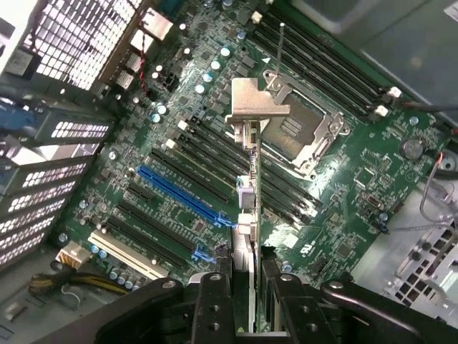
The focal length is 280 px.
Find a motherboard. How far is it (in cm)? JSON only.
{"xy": [154, 211], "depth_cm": 28.4}
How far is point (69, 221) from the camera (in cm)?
28.4
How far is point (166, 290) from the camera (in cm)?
9.9
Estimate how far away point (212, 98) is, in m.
0.27
